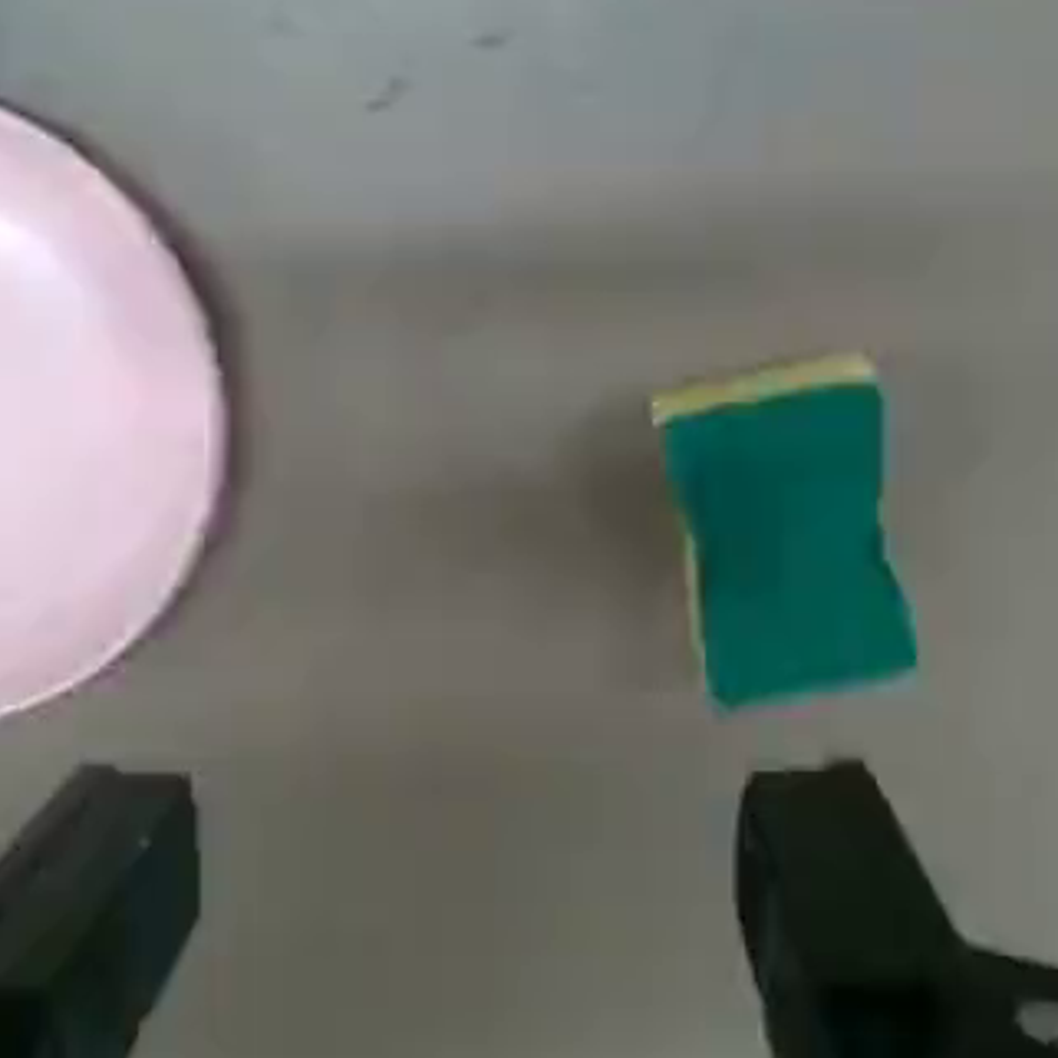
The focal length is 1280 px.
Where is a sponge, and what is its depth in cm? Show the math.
Position in the image: (769, 449)
Endpoints: (761, 373), (820, 691)
Size in the image = sqrt((820 - 761)^2 + (691 - 373)^2) = 323 px
Physical size: about 10.5 cm
Depth = focal length * physical size / size in the image = 1280 * 10.5 / 323 = 41.6 cm
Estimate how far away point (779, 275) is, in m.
0.405
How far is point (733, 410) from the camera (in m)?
0.390
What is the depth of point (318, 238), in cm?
39.5
